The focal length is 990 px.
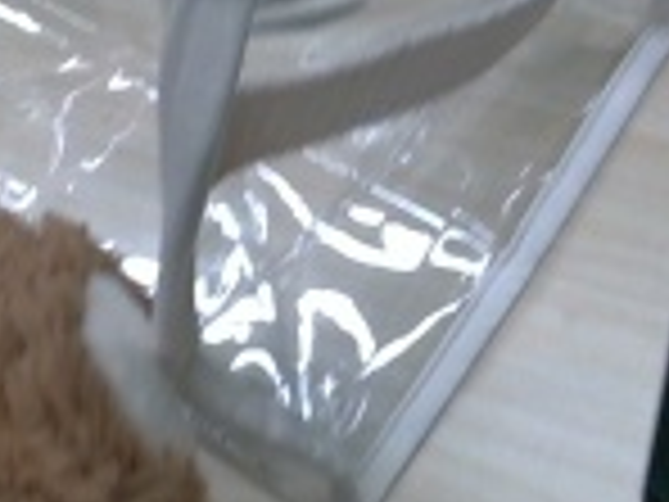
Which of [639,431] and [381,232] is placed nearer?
[639,431]

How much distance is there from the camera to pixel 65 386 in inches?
6.38

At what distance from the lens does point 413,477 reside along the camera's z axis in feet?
0.908

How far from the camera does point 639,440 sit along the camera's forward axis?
284mm

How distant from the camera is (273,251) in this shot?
12.21 inches

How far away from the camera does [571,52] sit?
13.73 inches

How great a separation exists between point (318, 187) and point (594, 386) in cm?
9.9

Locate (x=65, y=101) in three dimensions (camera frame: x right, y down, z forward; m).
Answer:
(-0.095, -0.053, 0.338)

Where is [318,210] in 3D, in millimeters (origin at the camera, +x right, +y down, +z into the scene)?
(-6, -13, 317)

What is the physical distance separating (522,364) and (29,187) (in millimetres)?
164

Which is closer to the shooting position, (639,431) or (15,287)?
(15,287)

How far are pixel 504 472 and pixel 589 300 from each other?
0.059 meters

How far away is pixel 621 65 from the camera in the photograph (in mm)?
346

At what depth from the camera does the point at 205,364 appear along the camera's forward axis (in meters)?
0.290

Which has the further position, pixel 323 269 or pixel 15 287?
pixel 323 269

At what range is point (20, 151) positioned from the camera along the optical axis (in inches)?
12.88

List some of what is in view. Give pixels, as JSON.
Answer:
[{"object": "clear plastic pouch", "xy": [219, 187]}]

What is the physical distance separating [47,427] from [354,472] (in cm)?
13.2
